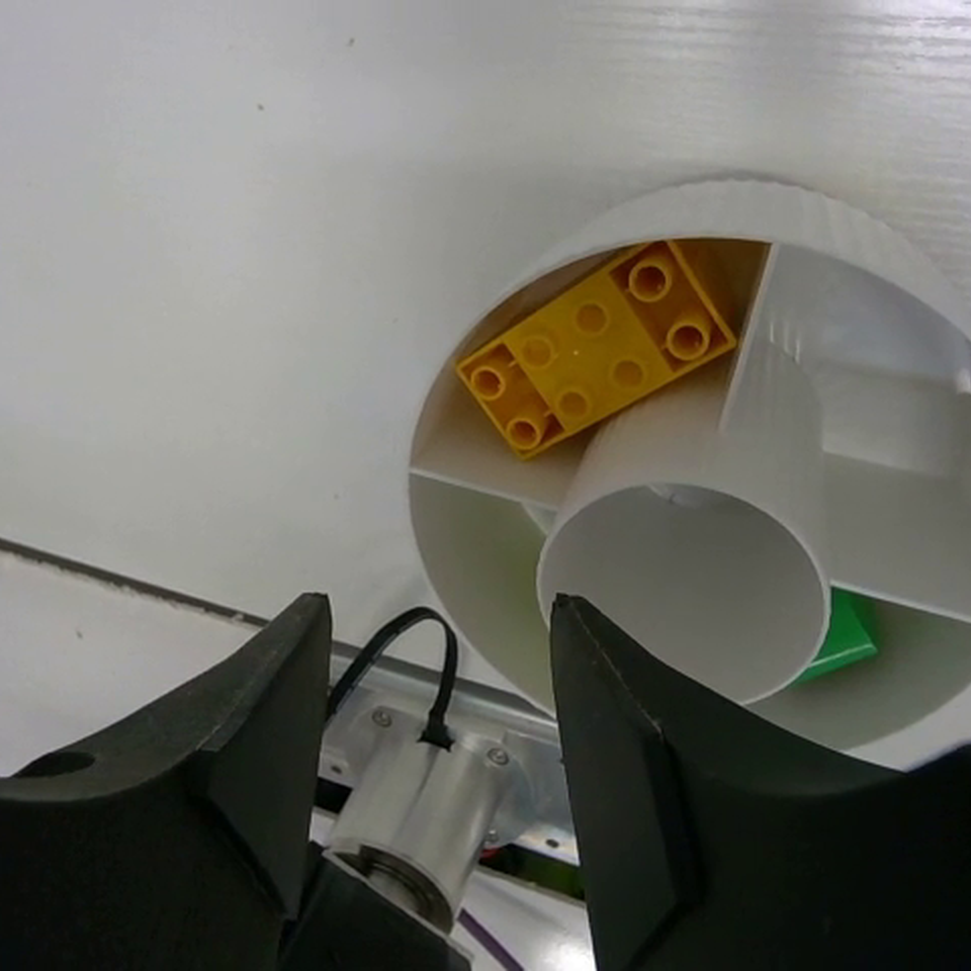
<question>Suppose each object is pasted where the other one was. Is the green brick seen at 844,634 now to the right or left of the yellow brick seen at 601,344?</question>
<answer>Left.</answer>
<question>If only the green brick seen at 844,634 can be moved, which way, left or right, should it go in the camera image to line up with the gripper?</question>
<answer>Left.</answer>
